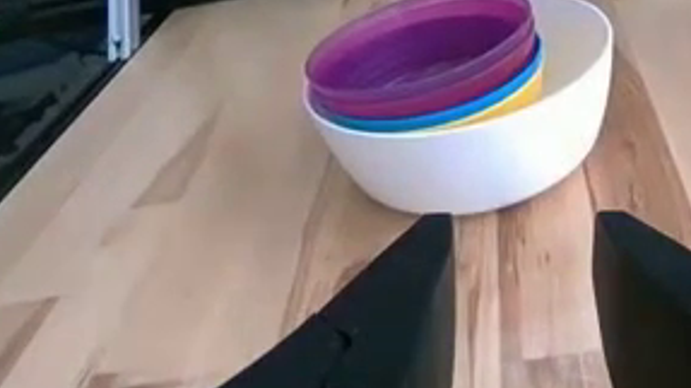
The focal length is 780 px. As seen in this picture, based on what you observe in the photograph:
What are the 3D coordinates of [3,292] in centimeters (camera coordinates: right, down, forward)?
(-17.4, 4.9, 43.6)

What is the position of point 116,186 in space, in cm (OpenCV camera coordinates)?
(-13.7, -0.6, 49.9)

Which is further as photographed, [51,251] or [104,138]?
[104,138]

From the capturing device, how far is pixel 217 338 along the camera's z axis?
0.356 meters

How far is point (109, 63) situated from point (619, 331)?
2.182 ft

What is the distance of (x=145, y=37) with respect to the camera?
0.736 m

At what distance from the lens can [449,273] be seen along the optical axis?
3.52 inches

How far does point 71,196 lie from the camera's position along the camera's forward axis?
1.663ft

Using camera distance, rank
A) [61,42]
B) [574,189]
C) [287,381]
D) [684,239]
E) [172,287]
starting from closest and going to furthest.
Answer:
[287,381]
[684,239]
[574,189]
[172,287]
[61,42]

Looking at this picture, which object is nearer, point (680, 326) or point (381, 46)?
point (680, 326)

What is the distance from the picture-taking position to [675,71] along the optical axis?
1.402 ft

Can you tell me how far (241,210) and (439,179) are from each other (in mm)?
129

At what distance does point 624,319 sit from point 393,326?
32mm

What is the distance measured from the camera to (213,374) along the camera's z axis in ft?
1.110

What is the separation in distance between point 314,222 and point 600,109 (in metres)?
0.156

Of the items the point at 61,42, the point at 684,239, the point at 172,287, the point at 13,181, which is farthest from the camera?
the point at 61,42

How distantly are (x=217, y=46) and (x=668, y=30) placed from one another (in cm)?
36.8

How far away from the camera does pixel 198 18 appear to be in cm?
74.3

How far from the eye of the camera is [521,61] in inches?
13.89

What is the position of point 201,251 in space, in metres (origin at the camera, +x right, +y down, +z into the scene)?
(-0.071, 0.028, 0.415)

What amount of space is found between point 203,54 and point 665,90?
0.387 metres

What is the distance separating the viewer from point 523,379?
11.23 inches

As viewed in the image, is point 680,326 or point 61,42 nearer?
point 680,326
